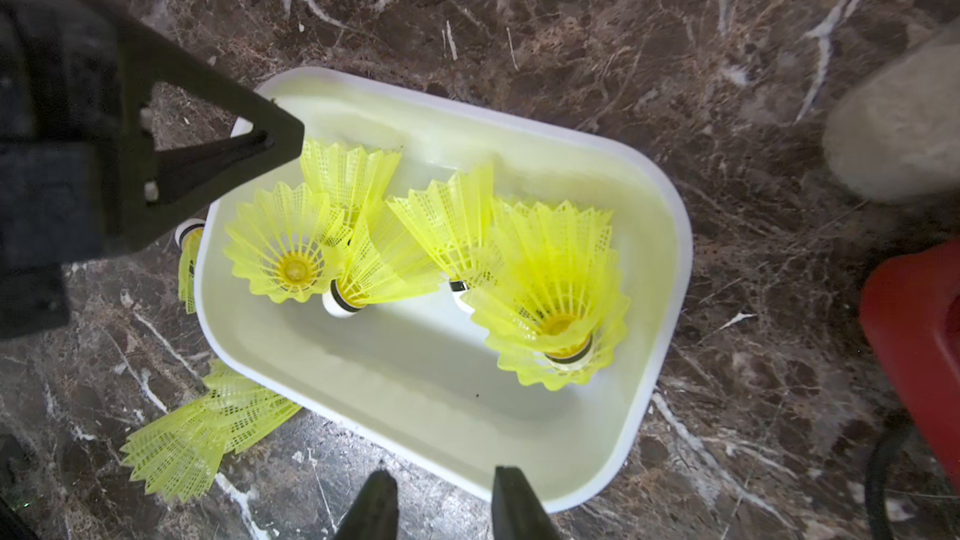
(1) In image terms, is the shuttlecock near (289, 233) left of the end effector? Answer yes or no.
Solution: yes
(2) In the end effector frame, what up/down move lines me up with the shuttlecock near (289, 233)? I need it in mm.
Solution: up: 12 mm
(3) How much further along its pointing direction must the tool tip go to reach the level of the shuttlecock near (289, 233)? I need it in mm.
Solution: 147 mm
